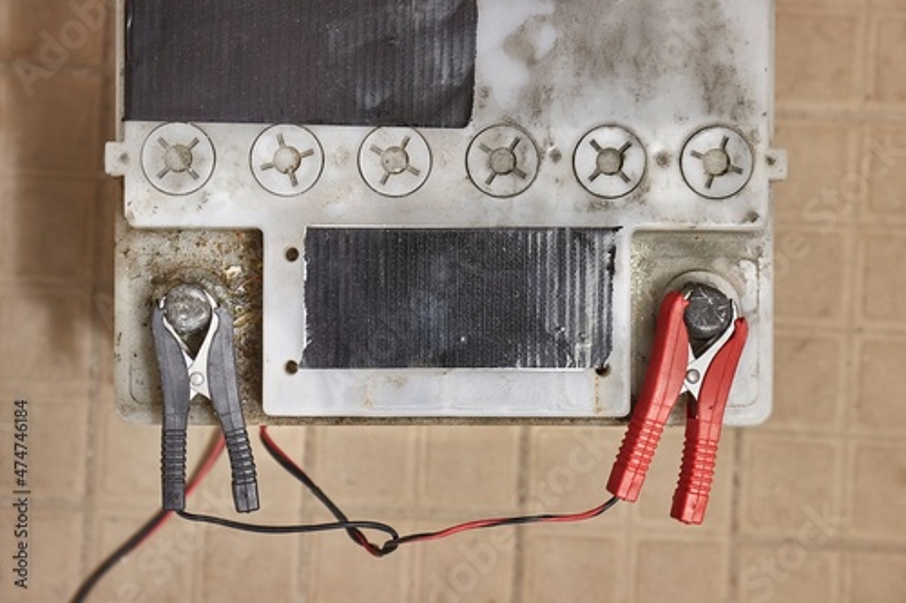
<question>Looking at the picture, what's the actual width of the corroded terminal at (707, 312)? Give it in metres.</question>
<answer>0.016 metres</answer>
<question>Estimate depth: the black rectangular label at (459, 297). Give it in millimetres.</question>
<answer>425 millimetres</answer>
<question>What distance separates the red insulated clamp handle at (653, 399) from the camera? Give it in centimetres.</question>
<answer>41.6 centimetres</answer>
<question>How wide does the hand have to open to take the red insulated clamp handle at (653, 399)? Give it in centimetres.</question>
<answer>0.9 centimetres</answer>
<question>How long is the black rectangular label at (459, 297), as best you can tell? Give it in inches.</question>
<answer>3.4 inches</answer>
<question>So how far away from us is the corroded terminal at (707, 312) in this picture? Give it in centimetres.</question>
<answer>41.9 centimetres</answer>
